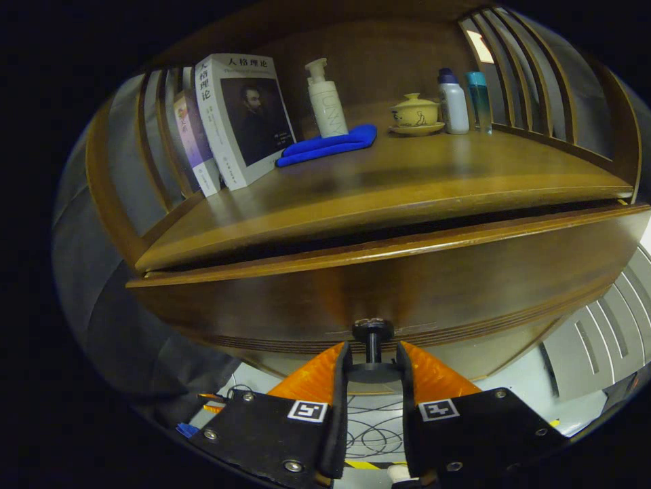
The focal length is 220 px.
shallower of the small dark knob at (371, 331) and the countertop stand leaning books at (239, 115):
The small dark knob
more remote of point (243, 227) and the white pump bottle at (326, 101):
The white pump bottle at (326, 101)
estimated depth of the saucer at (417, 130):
0.252 m
